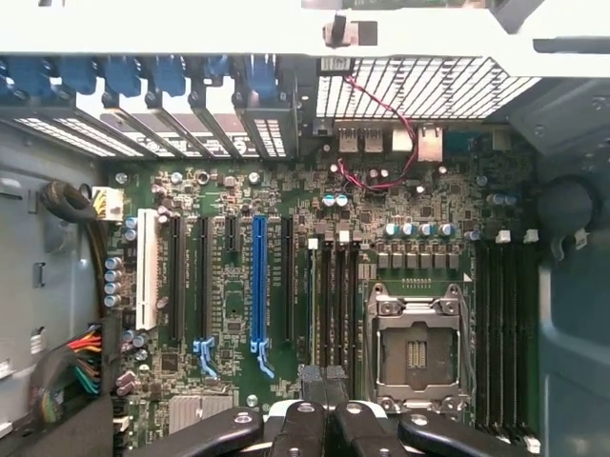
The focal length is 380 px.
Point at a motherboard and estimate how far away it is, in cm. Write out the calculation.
Pixel: (254, 271)
Endpoints: (106, 298), (527, 277)
Size in pixels = √((527 − 106)² + (298 − 277)²) = 422 px
Real size ≈ 31.3 cm
Distance from the camera = focal length × real size ÷ size in pixels = 380 × 31.3 ÷ 422 = 28.2 cm
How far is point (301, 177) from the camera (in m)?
0.28
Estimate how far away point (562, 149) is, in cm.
21.8
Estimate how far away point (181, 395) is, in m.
0.28
